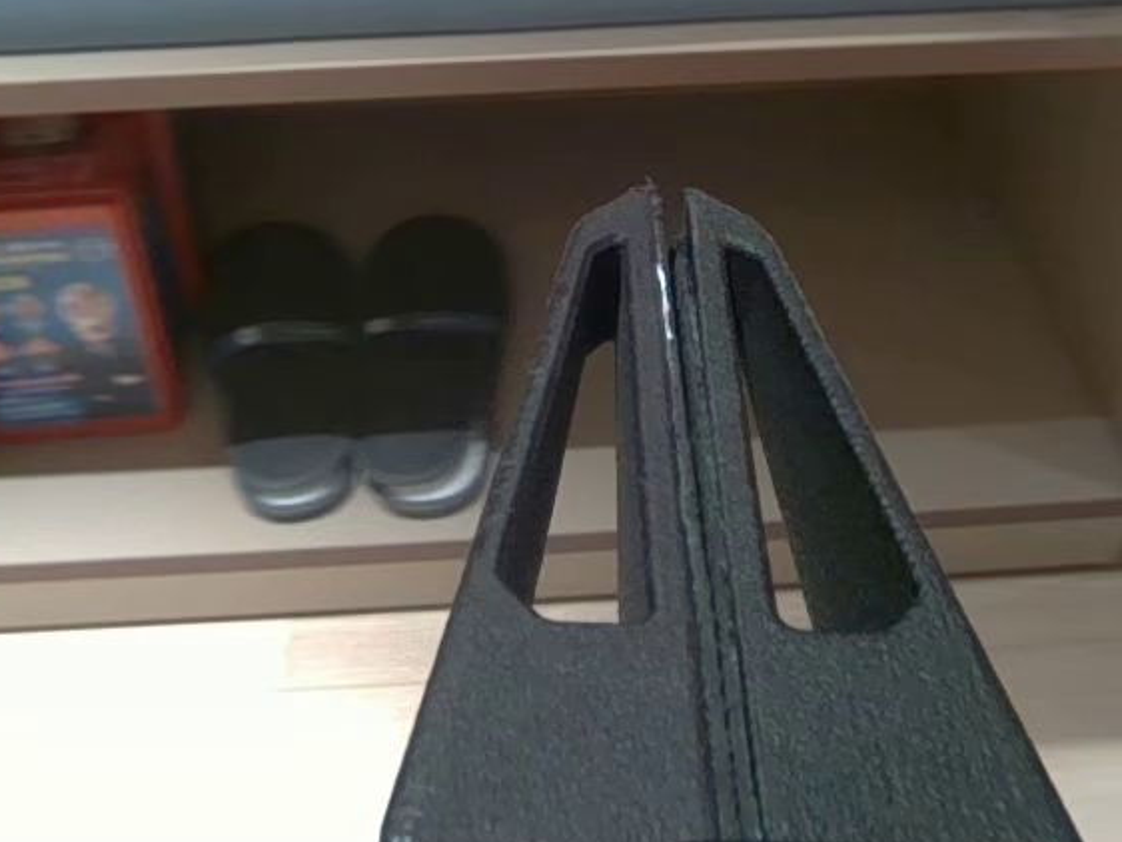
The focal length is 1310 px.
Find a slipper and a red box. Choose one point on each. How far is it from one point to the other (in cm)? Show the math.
Slipper: at (438, 290), depth ≈ 95.5 cm
Red box: at (46, 210), depth ≈ 78.0 cm
Gap across the image ≈ 22.5 cm
Depth gap = 95.5 − 78.0 = 17.5 cm
Straight-line distance = √(gap across the image² + depth gap²) = √(22.5² + 17.5²) = 28.5 cm
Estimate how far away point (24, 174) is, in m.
0.803
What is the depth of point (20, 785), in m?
0.783
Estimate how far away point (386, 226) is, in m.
1.057
